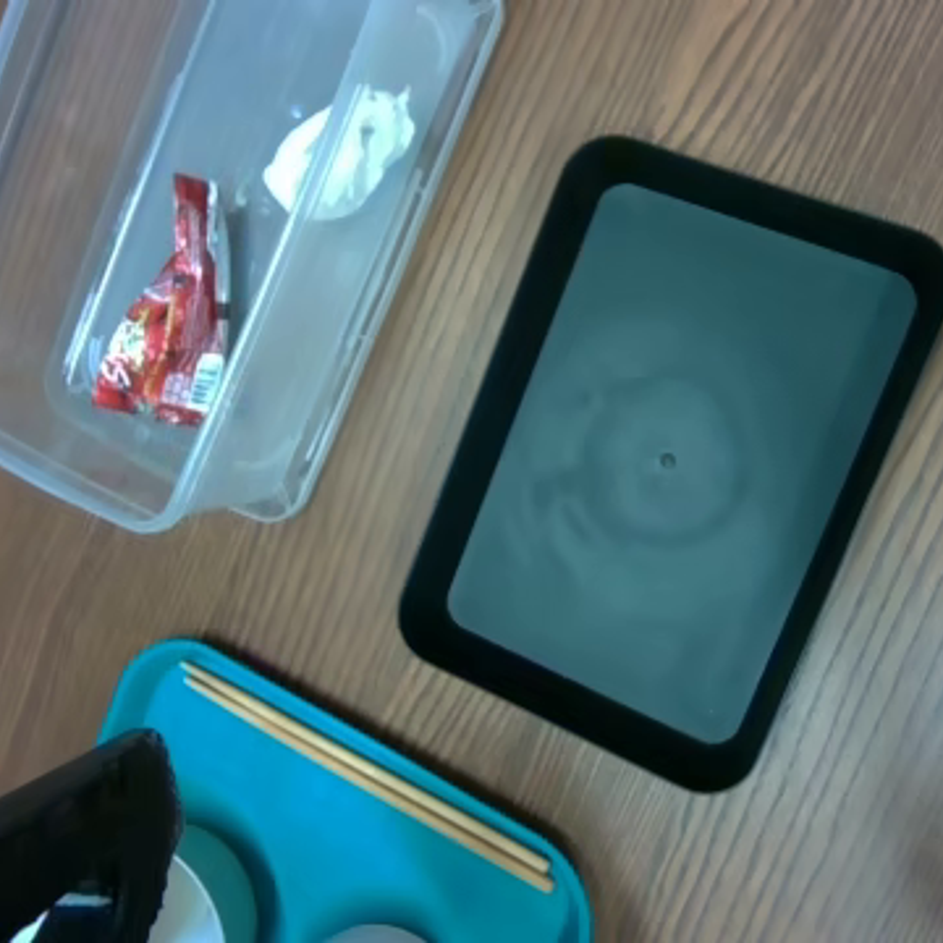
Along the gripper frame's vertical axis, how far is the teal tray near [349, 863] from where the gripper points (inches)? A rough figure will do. 13 inches down.
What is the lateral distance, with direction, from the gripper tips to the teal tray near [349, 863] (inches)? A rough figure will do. 5 inches left.
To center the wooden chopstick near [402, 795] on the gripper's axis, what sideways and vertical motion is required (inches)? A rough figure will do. 4 inches left, 11 inches down.
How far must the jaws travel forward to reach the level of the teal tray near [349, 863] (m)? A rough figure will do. About 0.27 metres.
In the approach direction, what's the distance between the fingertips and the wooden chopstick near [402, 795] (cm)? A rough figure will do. About 27 centimetres.
